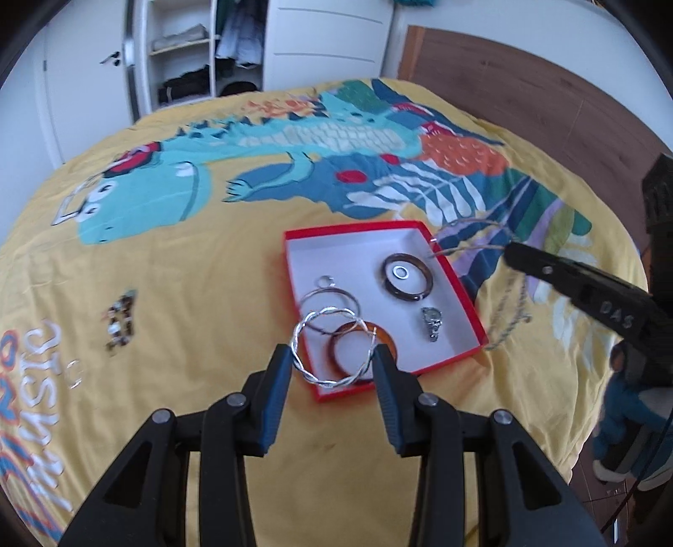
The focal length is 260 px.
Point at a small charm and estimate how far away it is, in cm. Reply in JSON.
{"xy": [432, 322], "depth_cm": 29.3}
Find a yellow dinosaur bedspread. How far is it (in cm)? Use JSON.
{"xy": [189, 261], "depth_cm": 31.4}
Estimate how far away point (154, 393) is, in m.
0.209
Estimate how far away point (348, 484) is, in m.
0.186
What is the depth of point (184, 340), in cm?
25.2
